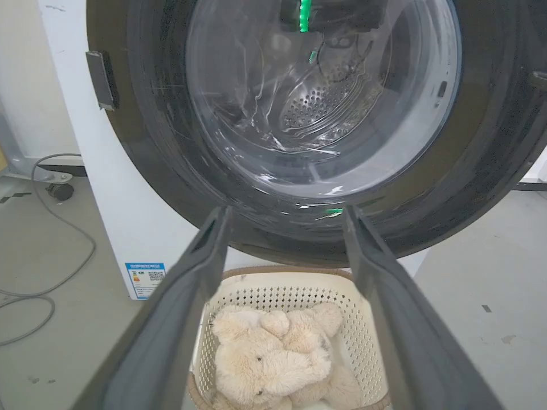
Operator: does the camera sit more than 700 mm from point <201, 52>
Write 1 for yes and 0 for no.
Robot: 0
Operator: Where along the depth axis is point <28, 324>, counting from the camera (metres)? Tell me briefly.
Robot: Seen from the camera, point <28, 324> lies at a depth of 0.582 m.
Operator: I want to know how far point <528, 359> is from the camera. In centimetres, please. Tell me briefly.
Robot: The distance from the camera to point <528, 359> is 54.8 cm.
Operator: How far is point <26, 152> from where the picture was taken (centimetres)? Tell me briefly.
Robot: The camera sees point <26, 152> at a depth of 96.6 cm.
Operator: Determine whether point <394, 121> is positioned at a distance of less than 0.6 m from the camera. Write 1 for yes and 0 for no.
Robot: 1
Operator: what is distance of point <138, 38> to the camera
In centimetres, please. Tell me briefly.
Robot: From the lens, point <138, 38> is about 30.1 cm away.
